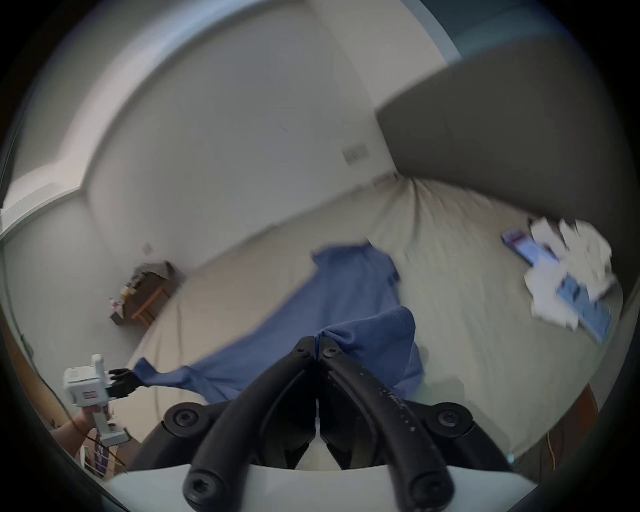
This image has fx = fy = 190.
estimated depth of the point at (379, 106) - 92.4 centimeters
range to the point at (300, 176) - 131.0 centimeters
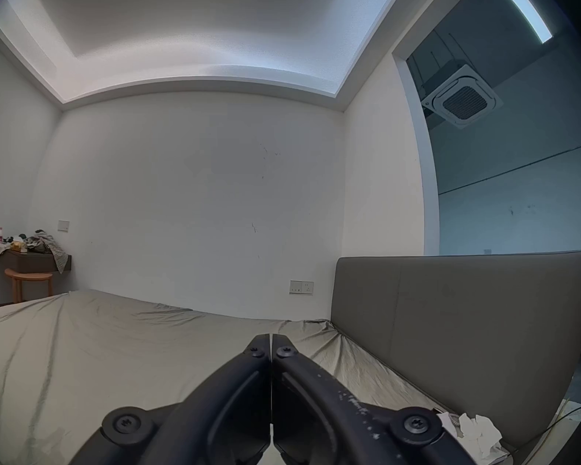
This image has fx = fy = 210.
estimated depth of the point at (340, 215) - 165.0 centimeters
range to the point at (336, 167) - 170.1 centimeters
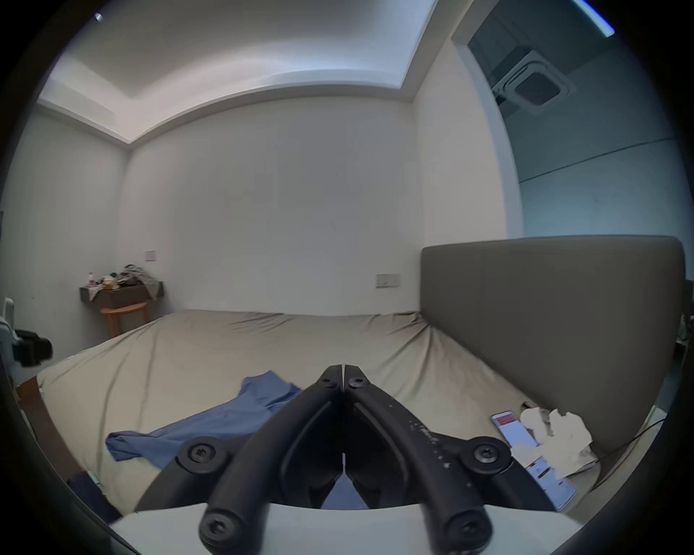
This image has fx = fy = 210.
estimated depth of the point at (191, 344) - 83.3 centimeters
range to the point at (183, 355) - 70.6 centimeters
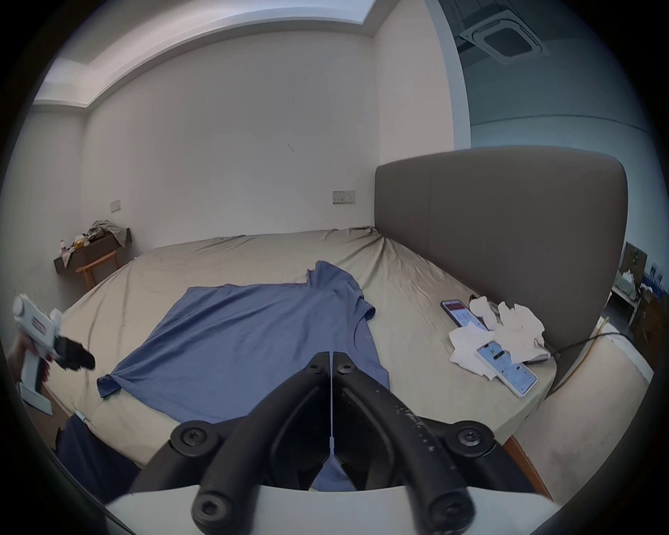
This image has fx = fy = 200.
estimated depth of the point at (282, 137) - 122.6 centimeters
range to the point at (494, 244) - 48.1 centimeters
